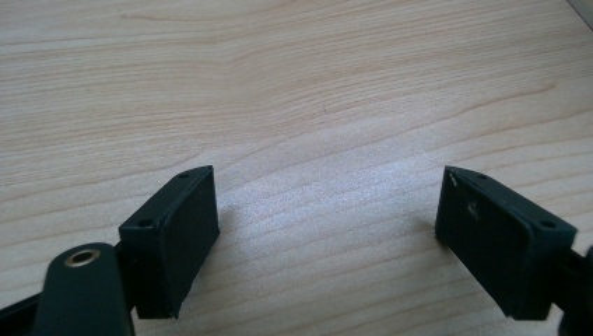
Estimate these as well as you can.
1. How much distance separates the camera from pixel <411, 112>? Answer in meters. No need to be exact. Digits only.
0.13
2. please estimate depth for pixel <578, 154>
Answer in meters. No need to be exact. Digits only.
0.12
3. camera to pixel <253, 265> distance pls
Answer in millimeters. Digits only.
98
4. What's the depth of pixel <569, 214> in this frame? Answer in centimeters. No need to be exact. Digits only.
11
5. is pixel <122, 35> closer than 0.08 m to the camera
No
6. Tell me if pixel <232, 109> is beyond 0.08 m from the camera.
Yes
